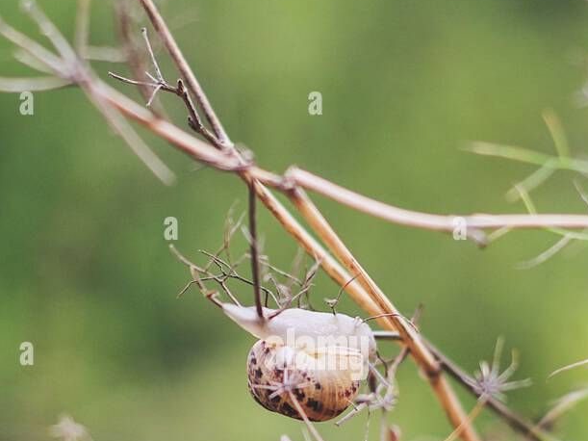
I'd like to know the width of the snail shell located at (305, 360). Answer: 0.6 in
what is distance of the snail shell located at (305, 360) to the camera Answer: 7.2 in
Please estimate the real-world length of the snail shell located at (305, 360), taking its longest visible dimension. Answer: 0.8 in
